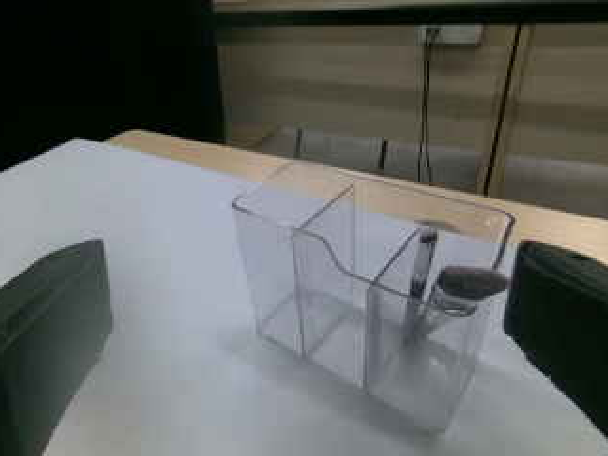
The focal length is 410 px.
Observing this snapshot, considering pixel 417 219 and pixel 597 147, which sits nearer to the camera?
pixel 417 219

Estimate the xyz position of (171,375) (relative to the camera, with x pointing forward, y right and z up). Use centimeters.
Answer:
(25.1, -8.3, -9.2)

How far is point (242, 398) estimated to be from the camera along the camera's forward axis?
23.6cm

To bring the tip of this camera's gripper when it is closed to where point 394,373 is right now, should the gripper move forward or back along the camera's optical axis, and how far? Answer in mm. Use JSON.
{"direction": "forward", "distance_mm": 95}

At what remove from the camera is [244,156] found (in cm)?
56.1

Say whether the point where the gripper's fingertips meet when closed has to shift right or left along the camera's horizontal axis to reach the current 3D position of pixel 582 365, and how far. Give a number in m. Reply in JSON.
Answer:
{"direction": "right", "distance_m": 0.047}

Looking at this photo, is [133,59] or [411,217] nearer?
[411,217]

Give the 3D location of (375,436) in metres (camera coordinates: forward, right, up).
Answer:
(0.215, 0.036, -0.107)

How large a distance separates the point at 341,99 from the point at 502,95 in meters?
0.527

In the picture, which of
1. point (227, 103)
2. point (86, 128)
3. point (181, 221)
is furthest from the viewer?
point (227, 103)

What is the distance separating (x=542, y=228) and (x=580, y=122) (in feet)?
3.543

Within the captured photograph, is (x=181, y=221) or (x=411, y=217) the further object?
(x=181, y=221)

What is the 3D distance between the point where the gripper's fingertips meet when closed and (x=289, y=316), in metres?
0.134

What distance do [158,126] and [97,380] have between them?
3.619 ft

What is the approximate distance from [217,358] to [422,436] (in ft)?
0.415

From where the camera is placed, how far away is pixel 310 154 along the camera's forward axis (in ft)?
6.726

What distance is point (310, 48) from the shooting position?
1.485 metres

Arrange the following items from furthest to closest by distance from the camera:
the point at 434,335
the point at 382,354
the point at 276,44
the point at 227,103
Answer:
the point at 227,103
the point at 276,44
the point at 382,354
the point at 434,335

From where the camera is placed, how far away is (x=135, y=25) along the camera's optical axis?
107.9 cm

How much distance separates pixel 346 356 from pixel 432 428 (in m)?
0.055

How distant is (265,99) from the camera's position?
169.7 centimetres

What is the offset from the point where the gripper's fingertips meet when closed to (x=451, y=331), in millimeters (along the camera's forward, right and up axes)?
(61, 61, -34)

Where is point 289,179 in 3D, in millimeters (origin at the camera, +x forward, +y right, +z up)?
(252, -9, 30)

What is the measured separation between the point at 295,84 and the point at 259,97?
189mm

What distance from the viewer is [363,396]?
23.5 centimetres

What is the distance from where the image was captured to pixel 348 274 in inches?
7.50

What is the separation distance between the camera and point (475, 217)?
0.671ft
